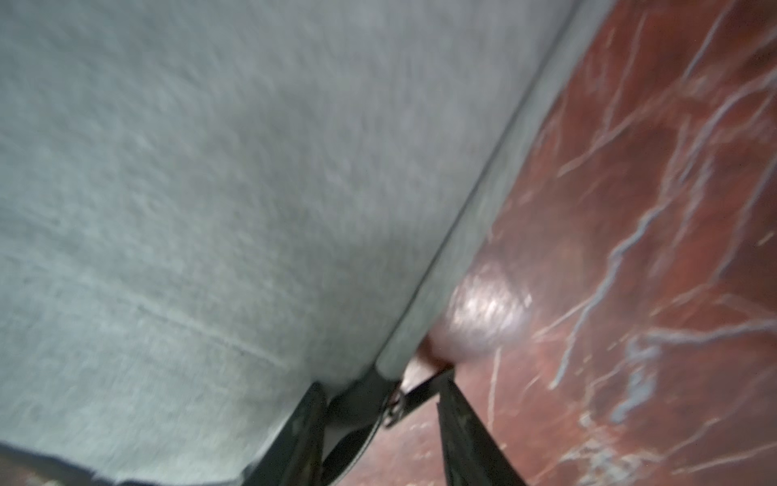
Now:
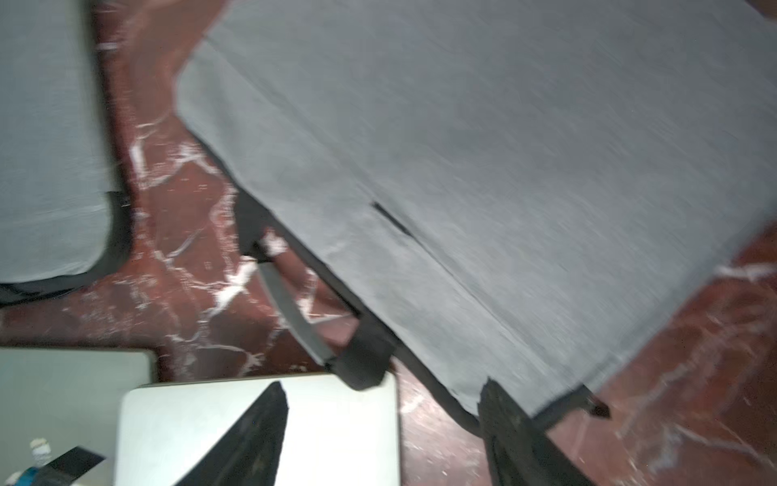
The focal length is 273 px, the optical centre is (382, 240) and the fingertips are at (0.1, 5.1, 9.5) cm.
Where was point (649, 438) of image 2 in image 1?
[604, 369]
